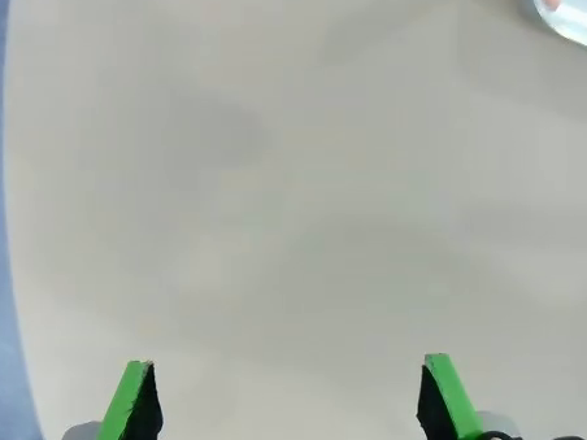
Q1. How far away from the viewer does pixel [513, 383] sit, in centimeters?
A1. 36.8 cm

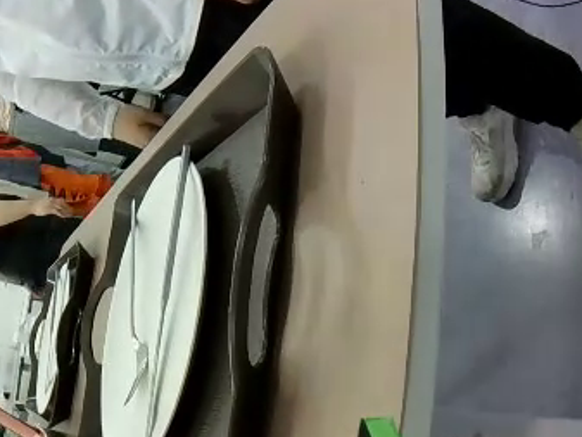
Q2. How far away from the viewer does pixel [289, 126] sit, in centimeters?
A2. 36.8 cm

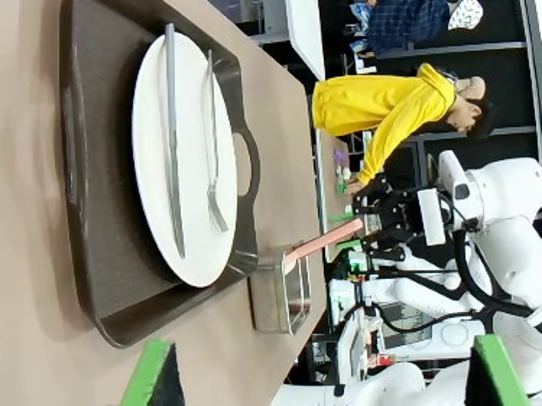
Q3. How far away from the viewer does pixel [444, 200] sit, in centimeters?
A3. 71.5 cm

